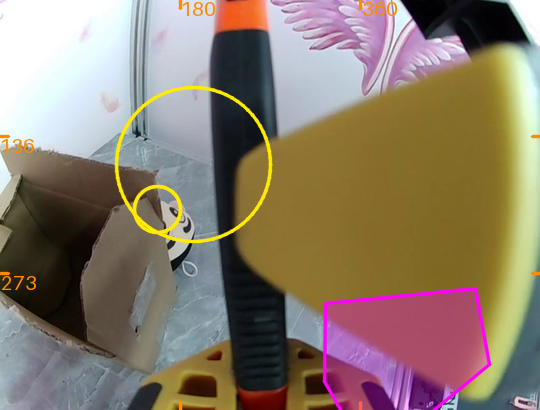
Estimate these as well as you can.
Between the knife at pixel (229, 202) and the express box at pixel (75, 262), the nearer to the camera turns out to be the knife.
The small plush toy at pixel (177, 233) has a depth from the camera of 14.2 in.
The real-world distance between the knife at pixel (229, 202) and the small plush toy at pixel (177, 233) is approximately 12.7 in.
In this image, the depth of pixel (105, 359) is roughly 11.4 in.
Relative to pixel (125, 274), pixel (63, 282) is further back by 5.7 in.
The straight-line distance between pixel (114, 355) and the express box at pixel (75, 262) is 10.3 in.
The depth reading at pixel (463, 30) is 2.7 in.
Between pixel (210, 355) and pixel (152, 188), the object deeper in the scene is pixel (152, 188).
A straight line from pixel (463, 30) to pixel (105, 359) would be 17.6 in long.
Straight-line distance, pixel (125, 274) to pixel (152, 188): 2.7 in.
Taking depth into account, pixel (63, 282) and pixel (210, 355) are 15.3 in apart.
